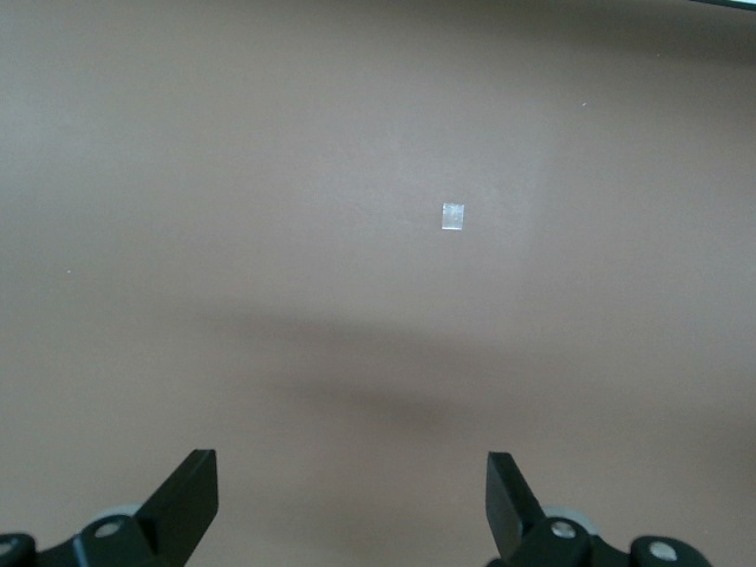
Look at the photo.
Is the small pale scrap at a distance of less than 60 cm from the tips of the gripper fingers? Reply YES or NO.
YES
